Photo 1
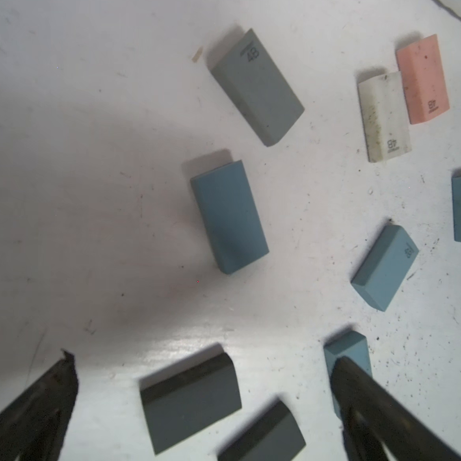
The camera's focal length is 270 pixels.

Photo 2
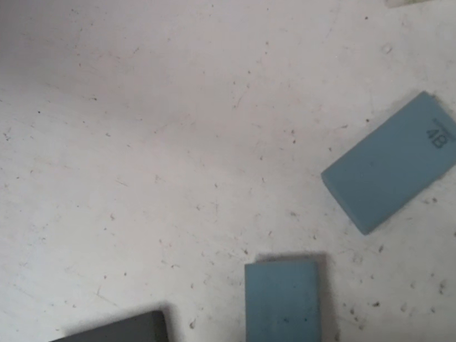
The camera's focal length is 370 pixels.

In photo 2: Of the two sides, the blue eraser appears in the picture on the right.
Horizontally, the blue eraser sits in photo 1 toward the right.
